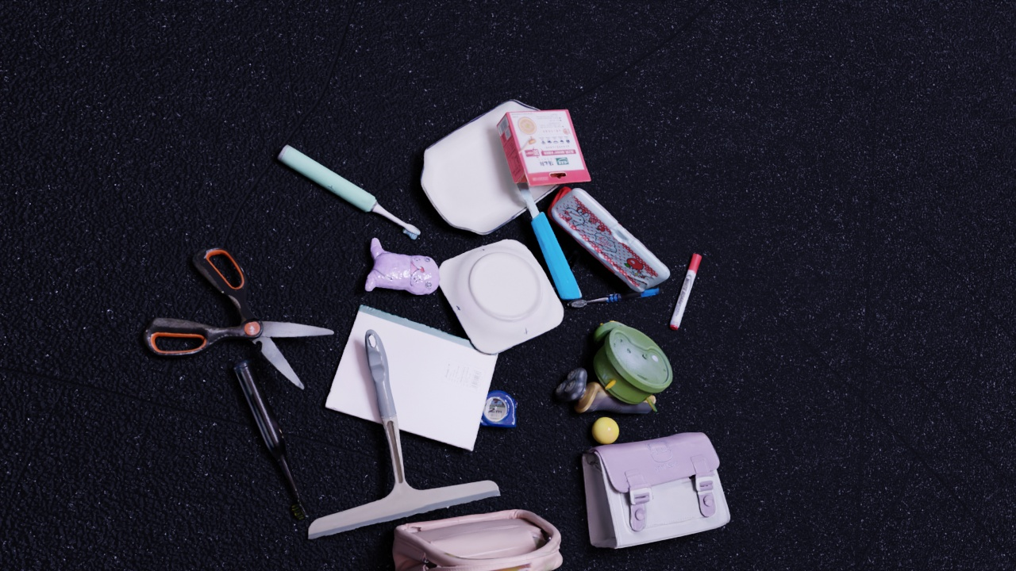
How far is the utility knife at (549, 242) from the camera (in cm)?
111.9
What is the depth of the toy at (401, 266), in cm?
103.5
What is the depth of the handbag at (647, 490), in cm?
107.6
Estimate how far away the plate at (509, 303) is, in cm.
107.2
